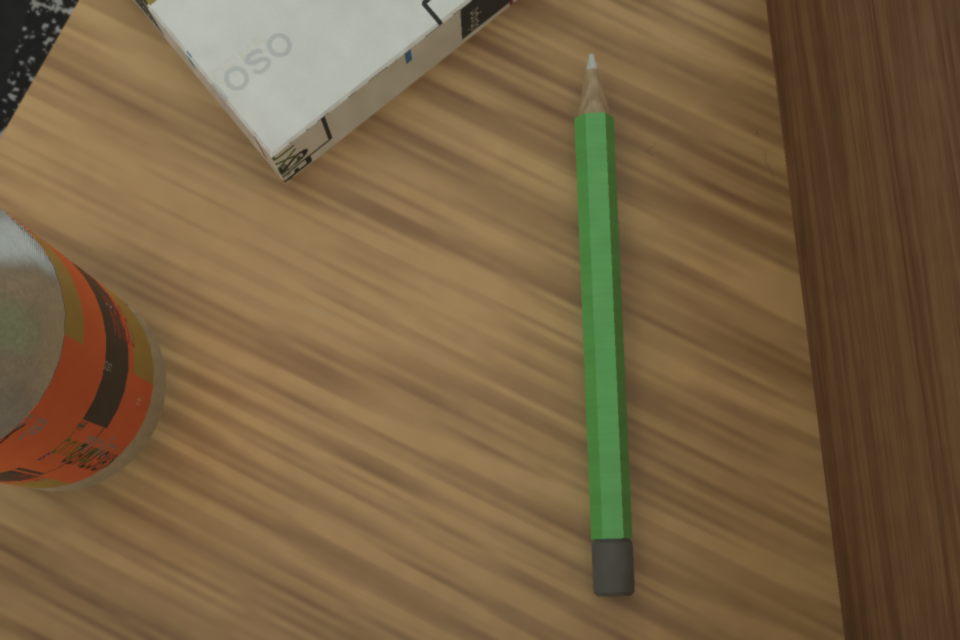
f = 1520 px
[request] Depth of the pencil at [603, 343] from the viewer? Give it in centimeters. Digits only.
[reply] 39.0
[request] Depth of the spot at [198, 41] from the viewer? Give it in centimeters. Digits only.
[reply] 38.7
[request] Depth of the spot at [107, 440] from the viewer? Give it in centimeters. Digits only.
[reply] 36.3
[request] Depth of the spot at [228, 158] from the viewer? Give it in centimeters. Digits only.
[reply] 41.0
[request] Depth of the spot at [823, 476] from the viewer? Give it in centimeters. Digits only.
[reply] 39.4
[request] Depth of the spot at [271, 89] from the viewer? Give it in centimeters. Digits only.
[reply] 38.5
